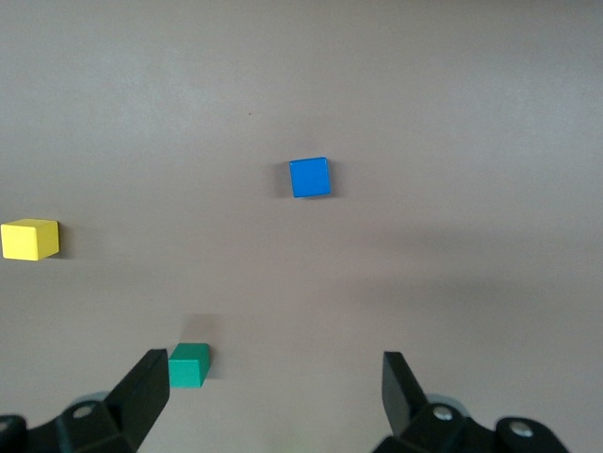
Can I get the width of the small matte blue cube located at (309, 178), in cm?
=> approximately 5.2 cm
what depth is the small matte blue cube located at (309, 178) at
Report lengths in cm.
=> approximately 49.0 cm
